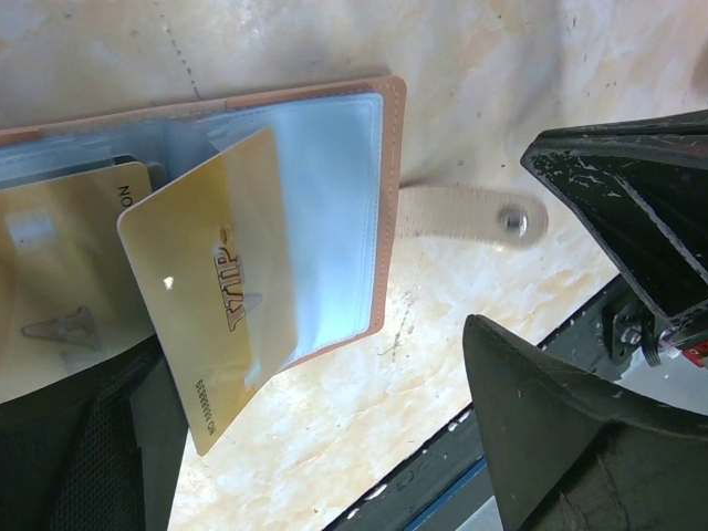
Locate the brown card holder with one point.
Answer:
[391,200]

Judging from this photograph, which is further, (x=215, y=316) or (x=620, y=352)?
(x=620, y=352)

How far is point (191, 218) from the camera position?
0.11 meters

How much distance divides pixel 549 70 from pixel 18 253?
19.2 cm

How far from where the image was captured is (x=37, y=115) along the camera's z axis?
0.11 metres

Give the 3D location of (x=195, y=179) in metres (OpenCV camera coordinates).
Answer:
(-0.037, -0.020, 0.108)

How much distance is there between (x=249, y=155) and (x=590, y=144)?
0.379 feet

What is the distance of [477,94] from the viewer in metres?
0.18

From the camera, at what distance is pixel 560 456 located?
88mm

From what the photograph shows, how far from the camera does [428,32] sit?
0.15m

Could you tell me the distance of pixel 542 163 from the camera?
18.3 centimetres

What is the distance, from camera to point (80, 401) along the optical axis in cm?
7.9

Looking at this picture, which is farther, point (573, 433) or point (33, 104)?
point (33, 104)

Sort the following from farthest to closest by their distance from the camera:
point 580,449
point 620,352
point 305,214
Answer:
point 620,352
point 305,214
point 580,449

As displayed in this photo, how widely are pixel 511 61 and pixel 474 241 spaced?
76mm

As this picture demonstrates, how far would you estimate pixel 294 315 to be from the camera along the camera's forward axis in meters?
0.16

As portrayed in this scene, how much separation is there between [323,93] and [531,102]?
9.7 centimetres

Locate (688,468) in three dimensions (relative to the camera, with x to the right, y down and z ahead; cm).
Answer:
(3.9, 2.4, 5.7)
